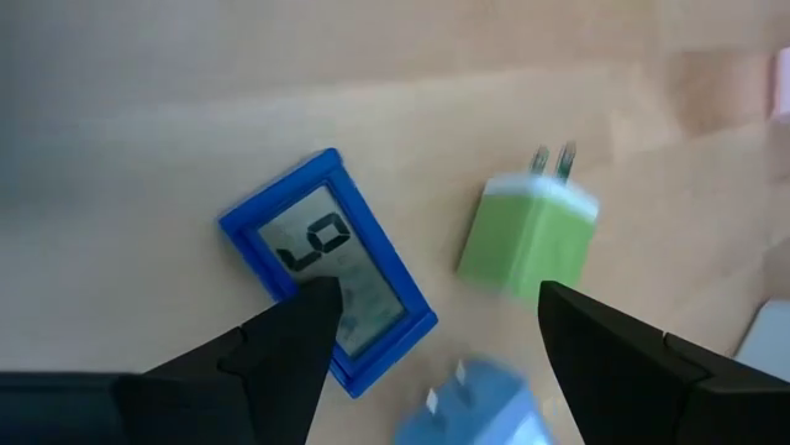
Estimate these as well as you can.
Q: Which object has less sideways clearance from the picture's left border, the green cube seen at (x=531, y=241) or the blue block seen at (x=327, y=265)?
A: the blue block
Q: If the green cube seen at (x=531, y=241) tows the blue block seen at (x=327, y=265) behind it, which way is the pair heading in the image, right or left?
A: right
